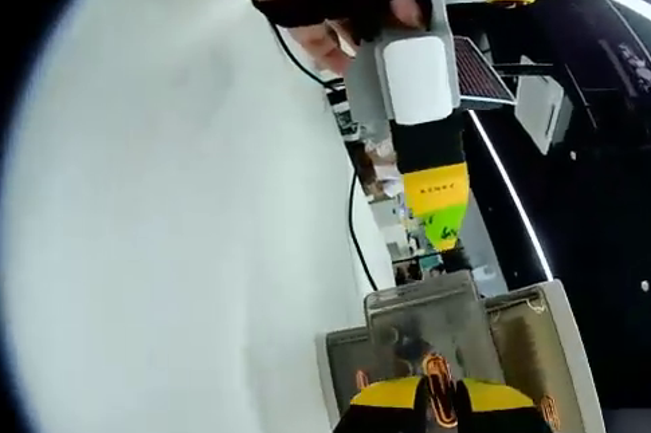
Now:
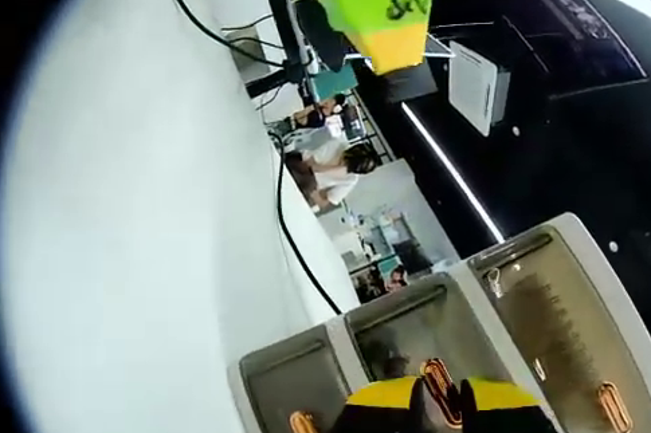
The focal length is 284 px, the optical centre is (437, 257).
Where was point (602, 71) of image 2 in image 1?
[648, 131]
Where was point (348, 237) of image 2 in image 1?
[396, 229]
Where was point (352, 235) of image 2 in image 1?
[400, 227]
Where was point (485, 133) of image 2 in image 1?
[544, 151]
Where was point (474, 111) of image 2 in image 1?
[536, 129]
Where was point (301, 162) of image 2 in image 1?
[363, 154]
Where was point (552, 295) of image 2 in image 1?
[531, 339]
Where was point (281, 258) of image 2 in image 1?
[349, 261]
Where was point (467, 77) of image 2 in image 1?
[534, 94]
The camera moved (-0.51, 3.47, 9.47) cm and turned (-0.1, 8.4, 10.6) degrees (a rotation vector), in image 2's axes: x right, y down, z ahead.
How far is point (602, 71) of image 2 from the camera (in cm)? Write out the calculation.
Match in image 1: (648, 131)
Lens distortion: too large to triangulate
Depth by eye ~ 45.0 cm
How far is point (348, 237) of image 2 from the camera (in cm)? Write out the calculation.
Match in image 1: (396, 229)
Lens distortion: small
Corrected for the turn = (396, 229) rotated by (0.1, -8.4, -10.6) degrees = (348, 240)
Shift in y = 240 - 237 = 3 px, too small to triangulate
Depth by eye ~ 330.7 cm
